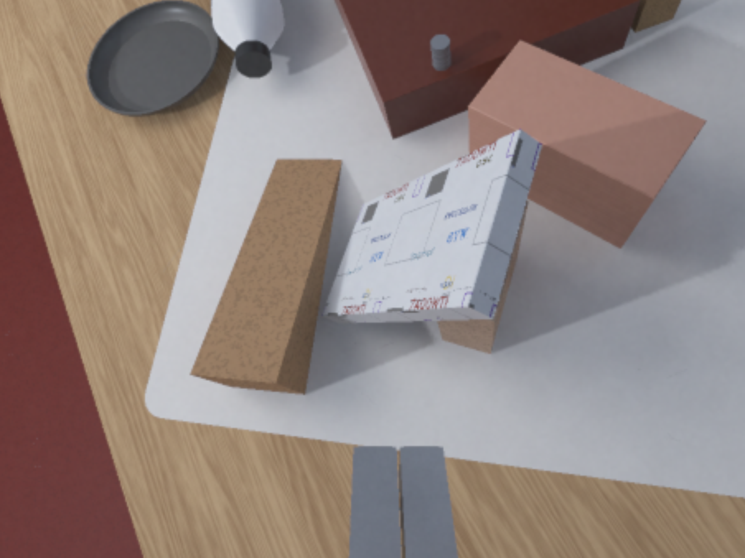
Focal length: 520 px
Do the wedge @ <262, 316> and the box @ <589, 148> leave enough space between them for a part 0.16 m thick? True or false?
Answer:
false
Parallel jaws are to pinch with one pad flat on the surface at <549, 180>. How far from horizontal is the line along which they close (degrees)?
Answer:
~0°
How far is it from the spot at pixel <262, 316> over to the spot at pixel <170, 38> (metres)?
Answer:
~0.33 m
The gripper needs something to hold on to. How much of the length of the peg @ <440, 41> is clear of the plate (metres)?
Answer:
~0.02 m
